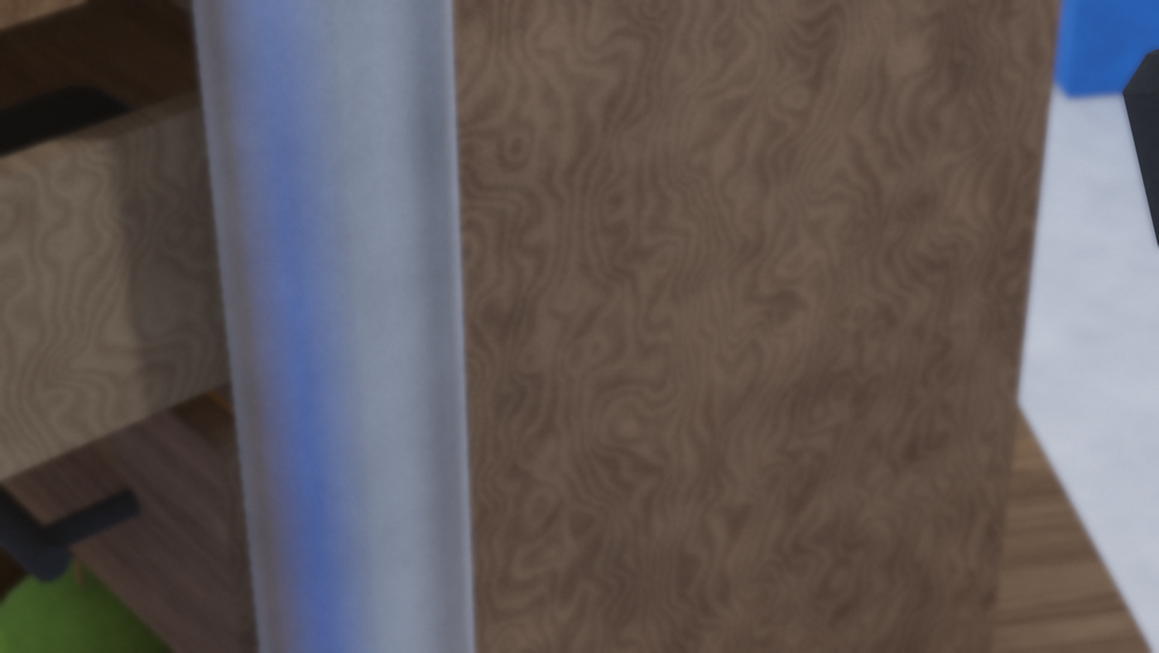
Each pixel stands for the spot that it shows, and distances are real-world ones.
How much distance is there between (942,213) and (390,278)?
11.56 inches

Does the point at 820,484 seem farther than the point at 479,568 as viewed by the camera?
Yes

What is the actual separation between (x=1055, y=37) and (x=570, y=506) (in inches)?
7.98

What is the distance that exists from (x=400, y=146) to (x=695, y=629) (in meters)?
0.31

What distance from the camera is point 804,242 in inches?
25.91

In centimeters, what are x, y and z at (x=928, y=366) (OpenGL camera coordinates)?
(10.7, -1.2, -72.4)

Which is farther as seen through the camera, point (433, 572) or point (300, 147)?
point (433, 572)

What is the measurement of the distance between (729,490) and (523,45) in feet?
0.59

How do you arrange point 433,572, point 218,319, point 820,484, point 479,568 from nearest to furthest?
point 433,572
point 218,319
point 479,568
point 820,484

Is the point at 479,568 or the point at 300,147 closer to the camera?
the point at 300,147

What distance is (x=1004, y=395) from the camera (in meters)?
0.76

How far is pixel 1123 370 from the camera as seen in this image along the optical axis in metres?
2.08

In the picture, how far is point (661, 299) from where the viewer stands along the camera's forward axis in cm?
62.9

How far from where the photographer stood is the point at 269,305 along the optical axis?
44.2 cm

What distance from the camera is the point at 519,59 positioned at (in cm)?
55.8

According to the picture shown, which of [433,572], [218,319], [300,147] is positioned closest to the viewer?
[300,147]

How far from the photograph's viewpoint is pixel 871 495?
734 mm

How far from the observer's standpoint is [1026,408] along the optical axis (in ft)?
6.68

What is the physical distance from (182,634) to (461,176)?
16.6 centimetres

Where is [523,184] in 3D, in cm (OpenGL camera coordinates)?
(-1.4, 3.5, -57.7)

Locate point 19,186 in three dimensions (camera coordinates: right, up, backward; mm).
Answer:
(-122, 30, -512)

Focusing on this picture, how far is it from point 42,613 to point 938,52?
0.33m

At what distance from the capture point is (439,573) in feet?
1.60
